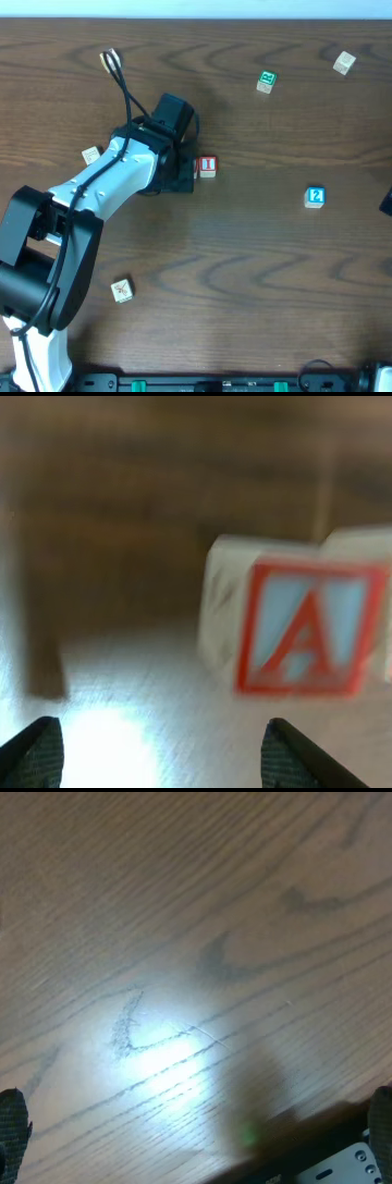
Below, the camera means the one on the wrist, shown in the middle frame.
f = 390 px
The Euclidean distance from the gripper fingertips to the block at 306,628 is 4.5 centimetres.
